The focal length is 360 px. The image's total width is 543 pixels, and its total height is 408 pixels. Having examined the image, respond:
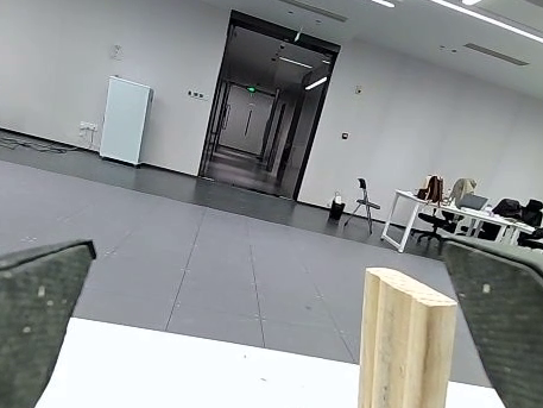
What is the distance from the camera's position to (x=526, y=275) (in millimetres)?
62

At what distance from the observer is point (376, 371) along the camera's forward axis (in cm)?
15.5

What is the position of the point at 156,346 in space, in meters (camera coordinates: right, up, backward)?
(-0.140, -0.174, -0.432)

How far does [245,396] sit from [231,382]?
2.5cm

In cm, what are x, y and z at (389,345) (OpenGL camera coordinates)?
(5.1, -6.1, -14.8)

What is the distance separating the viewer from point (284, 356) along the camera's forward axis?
0.48 meters

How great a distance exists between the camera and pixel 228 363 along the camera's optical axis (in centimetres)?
43.3

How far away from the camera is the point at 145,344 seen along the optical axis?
1.418 ft

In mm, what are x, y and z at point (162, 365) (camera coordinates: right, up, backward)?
(-124, -184, -402)

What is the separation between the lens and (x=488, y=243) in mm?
79

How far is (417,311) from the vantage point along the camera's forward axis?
13.5cm

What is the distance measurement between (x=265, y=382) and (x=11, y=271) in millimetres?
402

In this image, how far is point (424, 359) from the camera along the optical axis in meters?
0.14

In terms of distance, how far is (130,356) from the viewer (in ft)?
1.33
